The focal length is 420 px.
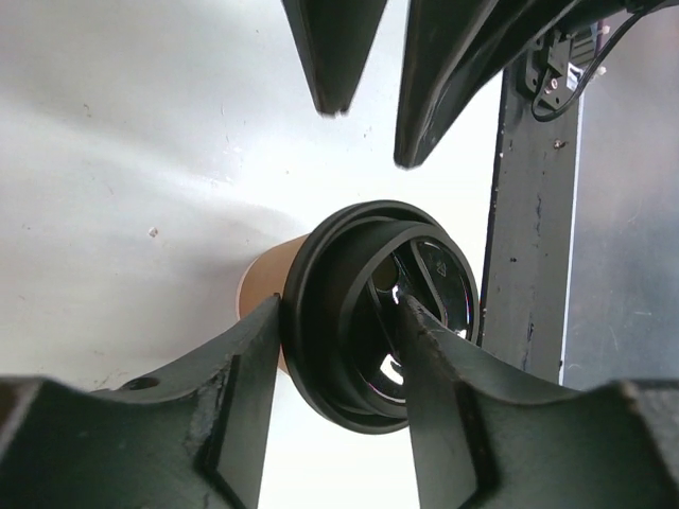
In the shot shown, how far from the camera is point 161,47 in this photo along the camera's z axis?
7.87 inches

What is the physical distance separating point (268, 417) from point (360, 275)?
5.4cm

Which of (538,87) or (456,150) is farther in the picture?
(538,87)

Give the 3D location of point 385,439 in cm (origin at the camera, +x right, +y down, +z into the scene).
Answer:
(2.8, 12.0, 27.2)

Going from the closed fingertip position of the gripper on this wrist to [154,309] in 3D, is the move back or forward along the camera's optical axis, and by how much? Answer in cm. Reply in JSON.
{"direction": "forward", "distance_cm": 4.6}

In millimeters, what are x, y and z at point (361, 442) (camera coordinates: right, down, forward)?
(11, 117, 261)

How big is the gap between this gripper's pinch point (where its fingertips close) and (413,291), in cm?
2.8

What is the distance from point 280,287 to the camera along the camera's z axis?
0.503ft

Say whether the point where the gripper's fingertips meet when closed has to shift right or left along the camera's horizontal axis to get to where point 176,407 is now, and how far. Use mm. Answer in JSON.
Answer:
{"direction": "left", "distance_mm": 23}

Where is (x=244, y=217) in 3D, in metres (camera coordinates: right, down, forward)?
(-0.053, -0.022, 0.223)

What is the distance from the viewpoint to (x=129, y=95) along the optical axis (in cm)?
19.2

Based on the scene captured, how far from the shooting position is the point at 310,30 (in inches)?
4.15

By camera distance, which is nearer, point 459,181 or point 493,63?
point 493,63

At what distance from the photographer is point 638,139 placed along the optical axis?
1.695 feet

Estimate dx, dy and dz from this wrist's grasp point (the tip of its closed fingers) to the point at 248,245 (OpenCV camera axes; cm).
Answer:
(-4.9, -2.4, 7.4)

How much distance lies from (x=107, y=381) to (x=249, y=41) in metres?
0.187

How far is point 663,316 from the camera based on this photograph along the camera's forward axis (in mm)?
545

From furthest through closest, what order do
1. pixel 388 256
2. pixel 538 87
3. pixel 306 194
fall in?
pixel 538 87
pixel 306 194
pixel 388 256

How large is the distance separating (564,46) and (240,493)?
461 millimetres

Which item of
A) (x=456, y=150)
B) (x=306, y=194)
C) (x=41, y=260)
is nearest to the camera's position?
(x=41, y=260)

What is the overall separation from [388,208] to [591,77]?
379 millimetres

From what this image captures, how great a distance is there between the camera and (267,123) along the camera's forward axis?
9.11 inches

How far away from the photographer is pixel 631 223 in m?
0.496

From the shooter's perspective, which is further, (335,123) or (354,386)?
(335,123)

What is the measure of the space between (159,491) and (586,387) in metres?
0.462

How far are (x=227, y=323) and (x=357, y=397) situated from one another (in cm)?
10.5

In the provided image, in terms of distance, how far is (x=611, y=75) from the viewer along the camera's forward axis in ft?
1.564
